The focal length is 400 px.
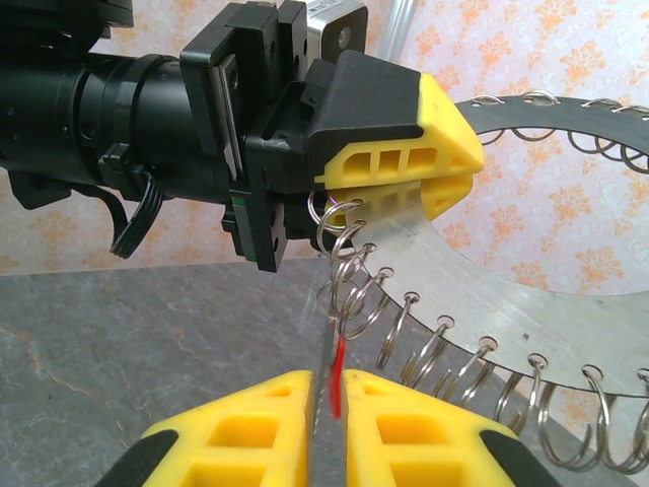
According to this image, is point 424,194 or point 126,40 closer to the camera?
point 424,194

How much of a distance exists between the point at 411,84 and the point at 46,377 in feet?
1.457

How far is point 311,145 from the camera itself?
129 mm

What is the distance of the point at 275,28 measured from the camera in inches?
5.27

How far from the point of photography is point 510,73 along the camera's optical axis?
632mm

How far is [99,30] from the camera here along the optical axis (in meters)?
0.154

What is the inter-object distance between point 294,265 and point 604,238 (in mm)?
512

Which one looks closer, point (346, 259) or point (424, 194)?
point (346, 259)

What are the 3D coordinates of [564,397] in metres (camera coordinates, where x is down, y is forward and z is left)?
(0.226, 0.566, -0.340)

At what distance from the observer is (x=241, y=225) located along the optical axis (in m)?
0.158

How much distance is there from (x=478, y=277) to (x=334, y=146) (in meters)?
0.061

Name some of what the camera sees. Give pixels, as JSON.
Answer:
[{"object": "keyring", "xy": [526, 335]}, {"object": "red key", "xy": [339, 357]}]

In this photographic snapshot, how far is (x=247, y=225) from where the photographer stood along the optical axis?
0.518 ft

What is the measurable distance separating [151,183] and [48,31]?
68 mm

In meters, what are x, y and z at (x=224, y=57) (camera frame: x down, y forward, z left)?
(-0.056, 0.121, 0.032)

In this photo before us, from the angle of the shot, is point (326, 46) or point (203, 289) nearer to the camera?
point (326, 46)

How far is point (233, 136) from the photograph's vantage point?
13.3cm

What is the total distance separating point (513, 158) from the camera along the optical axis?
62.9 cm
